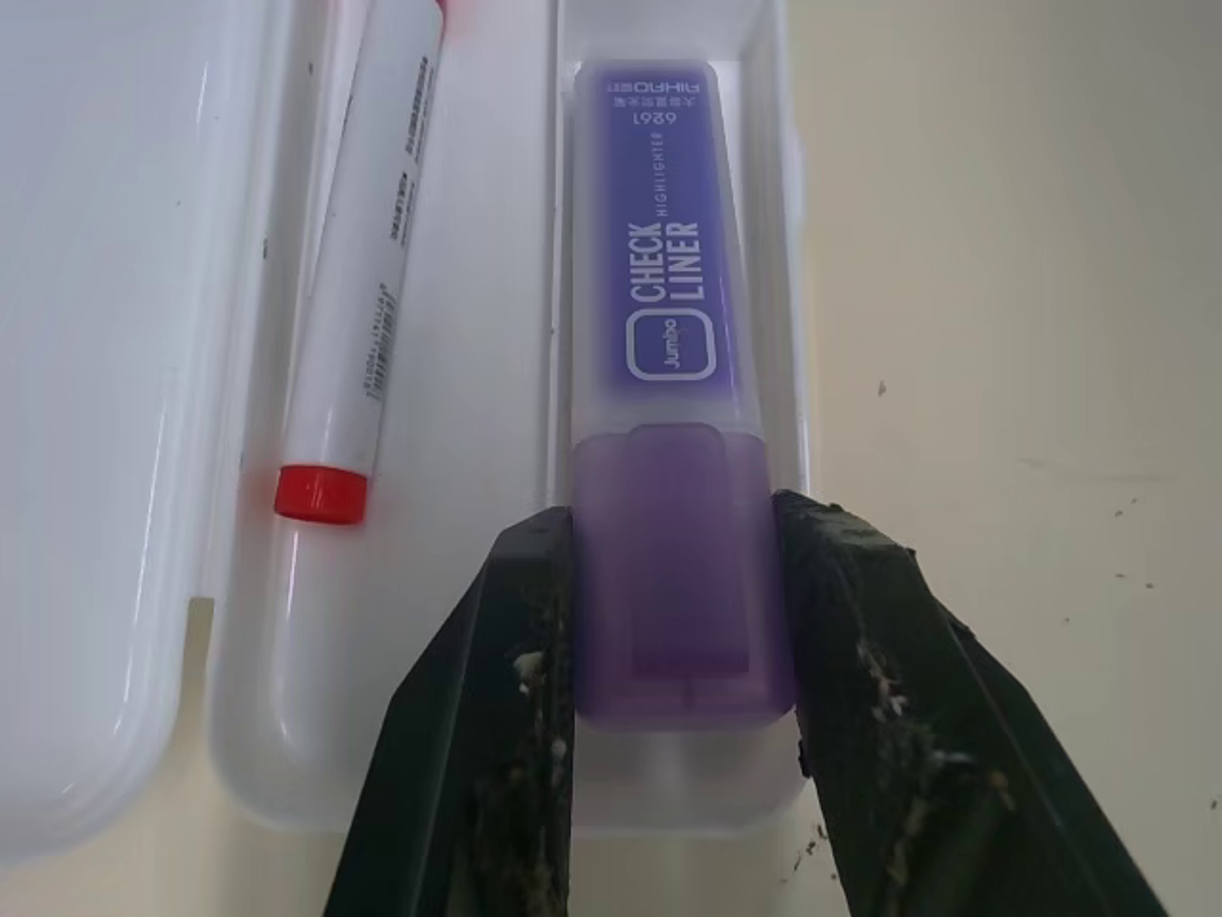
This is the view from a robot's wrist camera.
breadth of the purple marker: 0.023 meters
